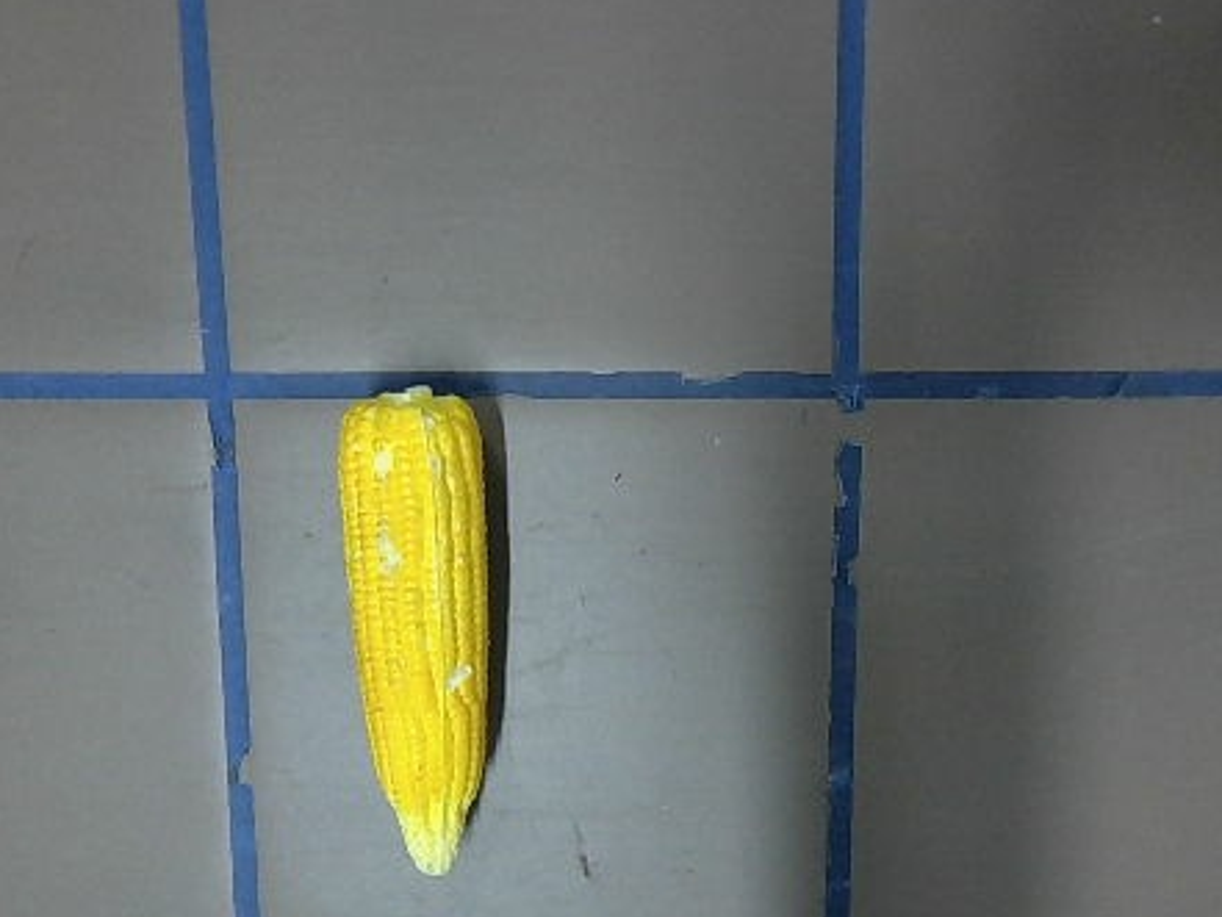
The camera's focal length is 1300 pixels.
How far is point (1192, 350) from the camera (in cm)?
41.6
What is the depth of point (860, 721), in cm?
44.6
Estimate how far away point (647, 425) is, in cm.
42.4
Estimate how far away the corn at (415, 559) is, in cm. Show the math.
Real span: about 16.1 cm
Endpoints: (408, 389), (429, 874)
Apparent span = sqrt((429 - 408)^2 + (874 - 389)^2) = 485 px
Depth = focal length * real span / apparent span = 1300 * 16.1 / 485 = 43.2 cm
